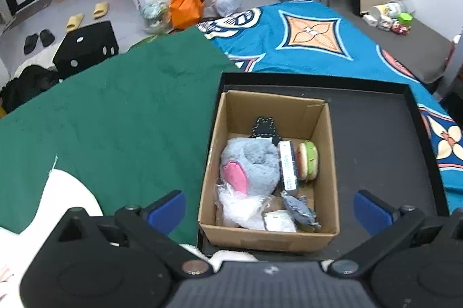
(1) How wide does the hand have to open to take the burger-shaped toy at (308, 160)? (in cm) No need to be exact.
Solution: 3 cm
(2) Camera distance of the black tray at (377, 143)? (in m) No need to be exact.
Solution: 0.46 m
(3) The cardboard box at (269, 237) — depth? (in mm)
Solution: 264 mm
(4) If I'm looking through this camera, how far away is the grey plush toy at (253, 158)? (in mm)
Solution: 338 mm
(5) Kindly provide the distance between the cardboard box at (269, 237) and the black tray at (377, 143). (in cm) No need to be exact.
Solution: 30 cm
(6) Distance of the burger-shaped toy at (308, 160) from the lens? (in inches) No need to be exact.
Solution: 14 in
